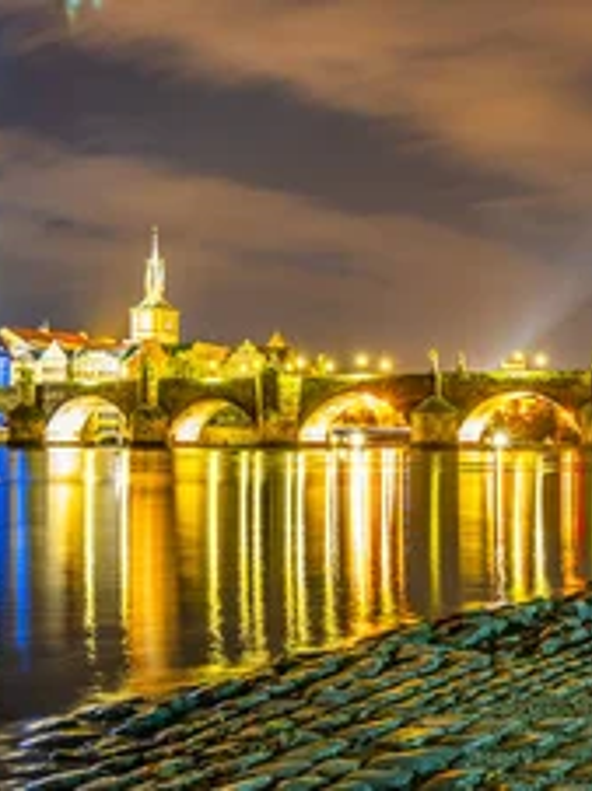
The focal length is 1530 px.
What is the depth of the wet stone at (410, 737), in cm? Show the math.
Endpoints: (382, 743), (445, 731)
Physical size ≈ 35.2 cm
Size in the image = √((445 - 382)² + (743 - 731)²) = 64 px
Distance = focal length × physical size / size in the image = 1530 × 35.2 / 64 = 841.5 cm
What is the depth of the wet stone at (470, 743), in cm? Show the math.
Endpoints: (440, 744), (500, 738)
Physical size ≈ 31.5 cm
Size in the image = √((500 - 440)² + (744 - 738)²) = 60 px
Distance = focal length × physical size / size in the image = 1530 × 31.5 / 60 = 803.2 cm
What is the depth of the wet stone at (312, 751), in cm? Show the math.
Endpoints: (277, 760), (347, 742)
Physical size ≈ 38.9 cm
Size in the image = √((347 - 277)² + (760 - 742)²) = 72 px
Distance = focal length × physical size / size in the image = 1530 × 38.9 / 72 = 826.6 cm
